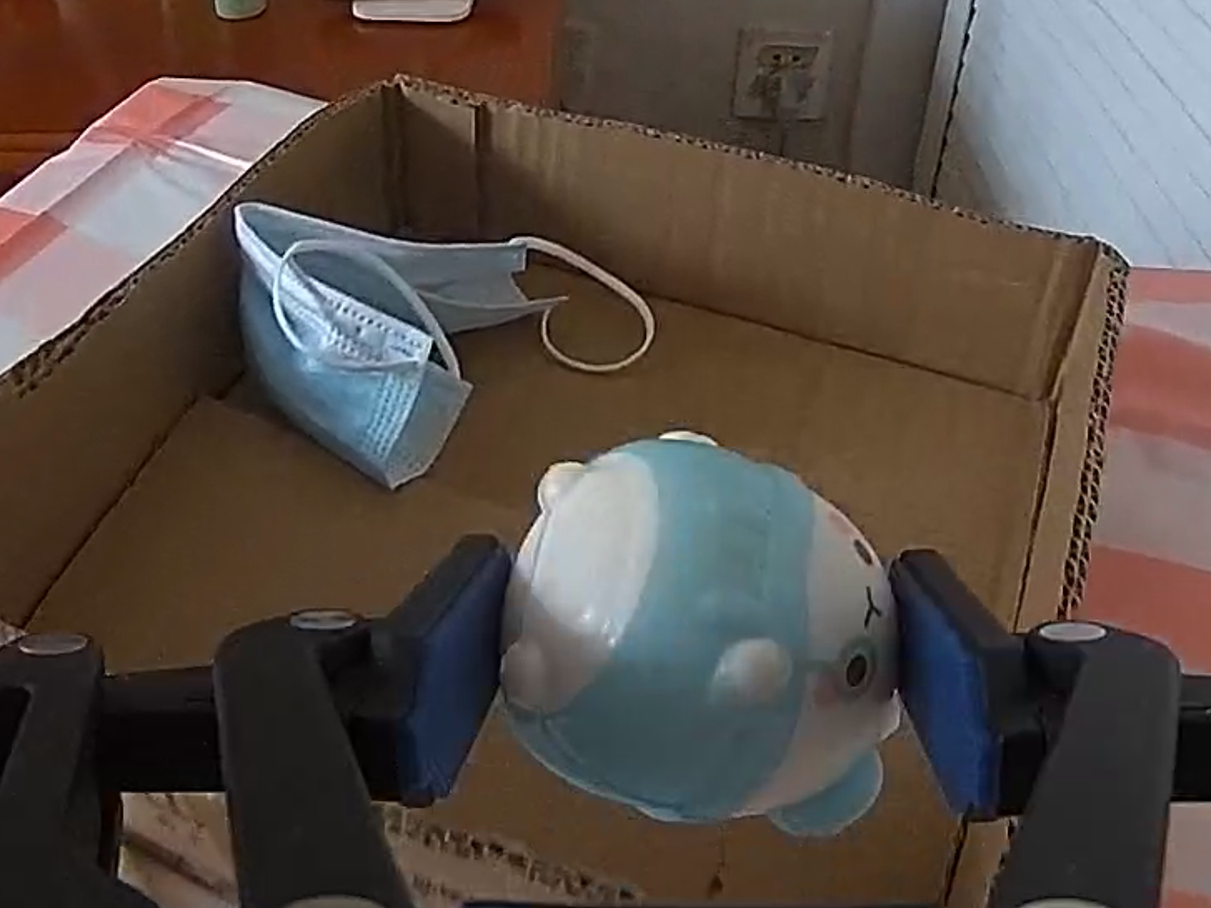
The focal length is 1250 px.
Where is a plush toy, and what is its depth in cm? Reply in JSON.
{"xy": [703, 663], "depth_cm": 11.5}
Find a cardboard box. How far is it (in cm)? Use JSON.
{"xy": [915, 354], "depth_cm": 40.6}
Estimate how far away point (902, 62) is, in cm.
108.8
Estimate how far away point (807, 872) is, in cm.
25.8
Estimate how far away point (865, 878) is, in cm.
25.7
